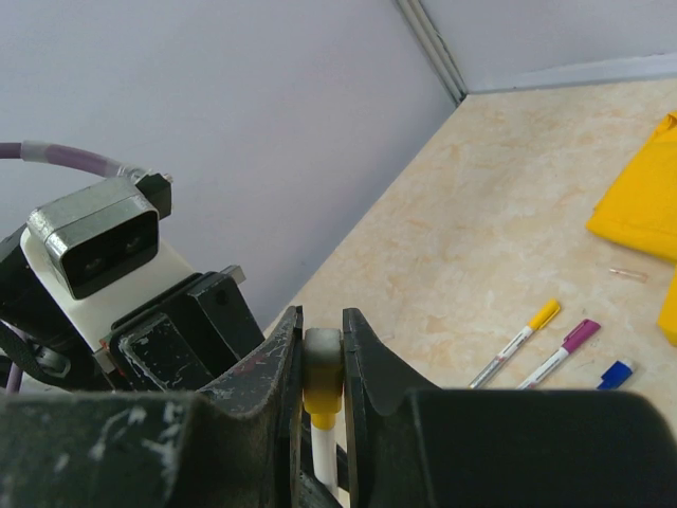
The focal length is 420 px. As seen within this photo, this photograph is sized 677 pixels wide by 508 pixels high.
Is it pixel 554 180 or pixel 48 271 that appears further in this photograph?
pixel 554 180

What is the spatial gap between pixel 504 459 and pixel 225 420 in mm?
26

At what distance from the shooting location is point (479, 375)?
0.452 metres

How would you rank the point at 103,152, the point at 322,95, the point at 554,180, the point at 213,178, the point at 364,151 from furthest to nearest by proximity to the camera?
the point at 364,151 > the point at 322,95 > the point at 213,178 > the point at 103,152 > the point at 554,180

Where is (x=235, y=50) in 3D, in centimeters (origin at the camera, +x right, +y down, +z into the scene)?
(-17.5, -35.3, 70.0)

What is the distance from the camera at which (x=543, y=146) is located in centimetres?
62.8

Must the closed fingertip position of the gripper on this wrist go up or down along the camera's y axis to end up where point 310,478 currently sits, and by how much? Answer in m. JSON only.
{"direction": "down", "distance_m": 0.072}

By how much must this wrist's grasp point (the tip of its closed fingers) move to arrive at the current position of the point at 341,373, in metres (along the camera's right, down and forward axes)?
(0.005, 0.015, -0.024)

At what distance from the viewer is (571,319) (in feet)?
1.427

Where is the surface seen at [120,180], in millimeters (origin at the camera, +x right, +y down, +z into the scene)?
(-92, -32, 173)

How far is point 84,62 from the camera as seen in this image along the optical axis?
608mm

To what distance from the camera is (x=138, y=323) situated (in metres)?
0.181

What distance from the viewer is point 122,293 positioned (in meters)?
0.192

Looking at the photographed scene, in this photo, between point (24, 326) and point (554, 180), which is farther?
point (554, 180)

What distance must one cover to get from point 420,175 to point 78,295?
69.5 centimetres

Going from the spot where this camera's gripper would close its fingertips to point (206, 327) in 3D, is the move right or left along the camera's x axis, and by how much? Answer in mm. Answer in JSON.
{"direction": "left", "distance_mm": 59}

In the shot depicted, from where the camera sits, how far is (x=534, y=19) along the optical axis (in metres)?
0.676

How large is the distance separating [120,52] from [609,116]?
28.64 inches

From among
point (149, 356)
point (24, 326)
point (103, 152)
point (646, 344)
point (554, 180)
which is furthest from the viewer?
point (103, 152)

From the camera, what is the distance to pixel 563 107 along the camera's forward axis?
0.655 metres

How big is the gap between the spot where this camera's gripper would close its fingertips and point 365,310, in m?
0.508

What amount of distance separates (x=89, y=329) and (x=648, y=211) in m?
0.492

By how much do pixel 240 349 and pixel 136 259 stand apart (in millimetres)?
64

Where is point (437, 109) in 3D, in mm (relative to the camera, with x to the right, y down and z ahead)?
(221, -330, 922)

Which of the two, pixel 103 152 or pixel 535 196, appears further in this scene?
pixel 103 152

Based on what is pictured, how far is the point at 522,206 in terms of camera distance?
57.9 cm

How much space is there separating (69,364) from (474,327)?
16.40 inches
